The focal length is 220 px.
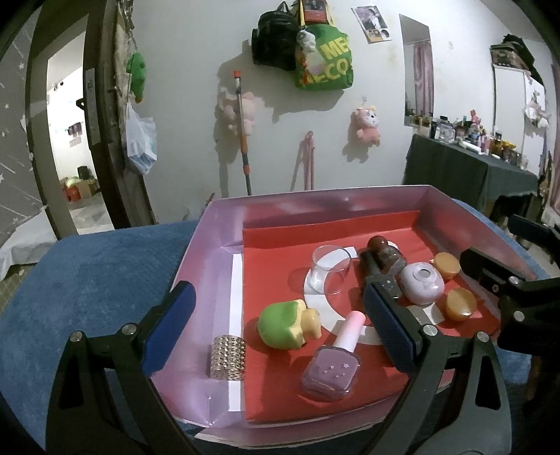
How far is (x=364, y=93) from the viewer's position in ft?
3.533

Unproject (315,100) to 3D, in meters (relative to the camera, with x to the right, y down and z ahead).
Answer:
(0.214, -0.707, 1.087)

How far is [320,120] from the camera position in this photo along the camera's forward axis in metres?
1.149

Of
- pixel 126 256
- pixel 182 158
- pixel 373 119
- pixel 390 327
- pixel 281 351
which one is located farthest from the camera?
pixel 182 158

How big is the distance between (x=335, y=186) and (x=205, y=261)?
1278 mm

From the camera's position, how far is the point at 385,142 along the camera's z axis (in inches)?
48.99

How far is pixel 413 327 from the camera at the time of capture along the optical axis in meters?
0.065

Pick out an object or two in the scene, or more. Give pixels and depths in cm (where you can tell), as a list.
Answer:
- purple nail polish bottle (332,364): 11.8 cm
- brown-capped bottle (383,259): 21.0 cm
- lilac round case (421,284): 16.8 cm
- silver studded ring (228,357)
- clear glass (330,268)
- pink tray (210,266): 21.7 cm

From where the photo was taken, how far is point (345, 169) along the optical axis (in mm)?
1318

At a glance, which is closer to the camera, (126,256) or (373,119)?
(126,256)

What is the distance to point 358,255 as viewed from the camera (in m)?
0.248

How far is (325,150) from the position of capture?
124.5 centimetres

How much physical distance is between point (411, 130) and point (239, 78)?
1.175 metres

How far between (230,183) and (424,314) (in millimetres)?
1266

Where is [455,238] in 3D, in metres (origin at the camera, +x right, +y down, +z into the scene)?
(0.237, 0.020, 0.215)

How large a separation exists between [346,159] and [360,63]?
25.45 inches

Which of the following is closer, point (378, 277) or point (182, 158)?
point (378, 277)

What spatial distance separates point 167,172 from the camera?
1206mm
